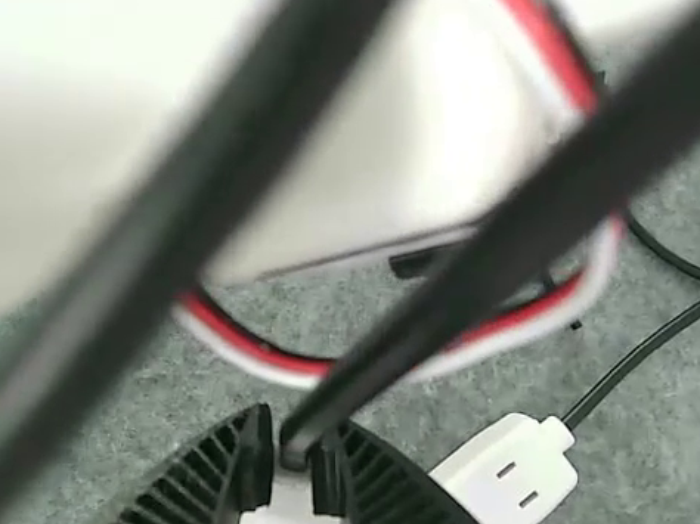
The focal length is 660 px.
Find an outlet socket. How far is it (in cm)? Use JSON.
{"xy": [505, 477], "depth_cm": 21.3}
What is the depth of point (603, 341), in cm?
23.7
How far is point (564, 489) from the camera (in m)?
0.215
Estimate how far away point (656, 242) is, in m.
0.240
